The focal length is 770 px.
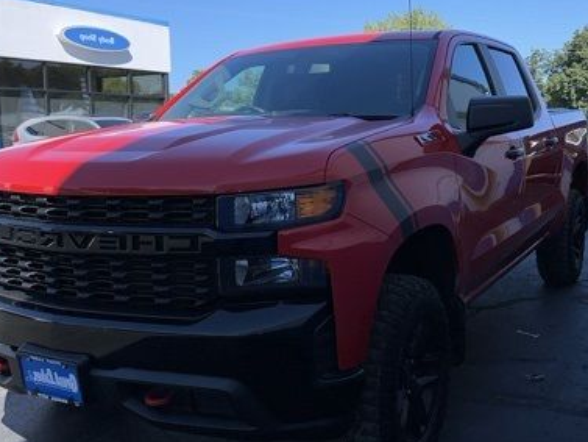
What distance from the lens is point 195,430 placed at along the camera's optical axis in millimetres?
2513

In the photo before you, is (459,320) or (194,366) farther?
(459,320)

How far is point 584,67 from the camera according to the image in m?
61.1

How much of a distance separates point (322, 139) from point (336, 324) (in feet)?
2.29

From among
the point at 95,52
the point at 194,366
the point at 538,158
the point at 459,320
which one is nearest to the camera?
the point at 194,366

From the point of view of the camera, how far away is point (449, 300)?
3.44 meters

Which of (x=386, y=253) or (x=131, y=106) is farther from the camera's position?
(x=131, y=106)

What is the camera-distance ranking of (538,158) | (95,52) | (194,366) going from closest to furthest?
(194,366) < (538,158) < (95,52)

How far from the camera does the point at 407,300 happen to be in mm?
2910

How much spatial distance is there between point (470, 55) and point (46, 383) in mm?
2849

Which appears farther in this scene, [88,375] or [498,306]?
[498,306]

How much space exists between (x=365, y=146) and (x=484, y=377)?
205 centimetres

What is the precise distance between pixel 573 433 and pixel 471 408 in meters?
0.51

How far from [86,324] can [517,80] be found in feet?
11.8

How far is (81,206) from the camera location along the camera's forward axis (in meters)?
2.66

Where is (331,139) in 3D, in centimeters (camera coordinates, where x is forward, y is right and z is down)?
(281, 14, -30)

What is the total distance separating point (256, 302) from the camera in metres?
2.50

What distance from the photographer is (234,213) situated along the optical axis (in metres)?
2.49

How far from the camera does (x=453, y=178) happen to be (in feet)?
11.3

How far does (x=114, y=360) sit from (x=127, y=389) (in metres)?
0.11

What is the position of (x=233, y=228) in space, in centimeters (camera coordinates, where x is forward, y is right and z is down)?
(248, -20, 2)

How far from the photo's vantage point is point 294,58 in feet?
14.0

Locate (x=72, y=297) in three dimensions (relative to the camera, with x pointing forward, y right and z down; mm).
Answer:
(2781, -805, 277)
